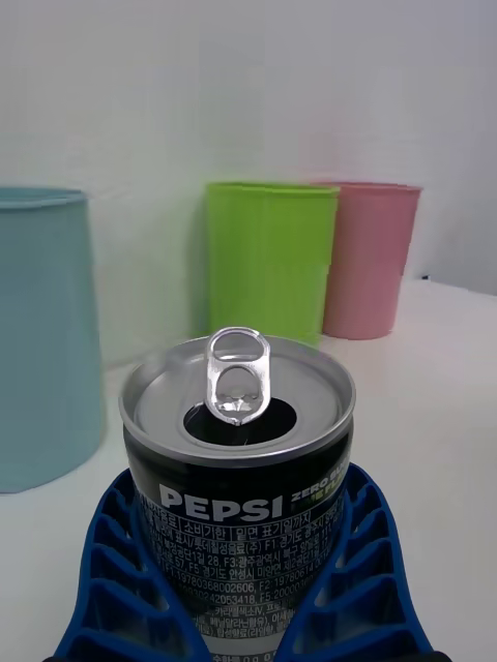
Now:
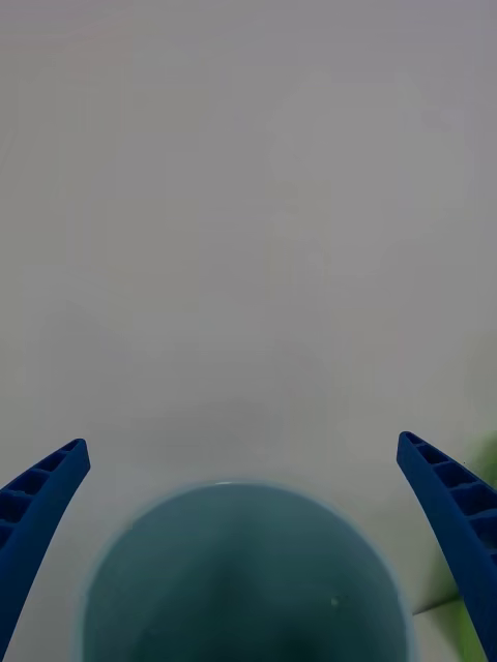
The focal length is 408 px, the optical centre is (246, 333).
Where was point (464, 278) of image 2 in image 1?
[143, 37]
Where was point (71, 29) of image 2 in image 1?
out of view
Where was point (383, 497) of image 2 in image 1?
[128, 230]
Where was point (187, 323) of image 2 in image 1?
out of view
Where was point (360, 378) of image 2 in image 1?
[78, 111]
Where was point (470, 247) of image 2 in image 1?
[141, 10]
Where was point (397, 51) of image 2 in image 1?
out of view
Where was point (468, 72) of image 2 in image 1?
out of view
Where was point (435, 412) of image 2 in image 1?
[152, 156]
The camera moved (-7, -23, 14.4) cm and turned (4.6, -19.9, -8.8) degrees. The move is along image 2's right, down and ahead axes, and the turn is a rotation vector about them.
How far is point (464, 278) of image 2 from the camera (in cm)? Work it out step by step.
In image 1: (143, 37)
Lens distortion: small
Corrected for the turn = (143, 37) rotated by (-4.6, 19.9, 8.8) degrees = (329, 85)
Shift in y = 85 - 278 = -193 px
Pixels from centre = 85 - 333 = -248 px
Depth = (focal length * move down - pixels from centre * move ahead) / shift = (408 * (-23) - (-248) * 14.4) / (-193) = (-9384 - (-3571.2)) / (-193) = -5812.8 / (-193) = 30.1 cm
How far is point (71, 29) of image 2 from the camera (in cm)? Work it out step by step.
In image 1: out of view, so can't triangulate
Estimated depth ≈ 18.6 cm
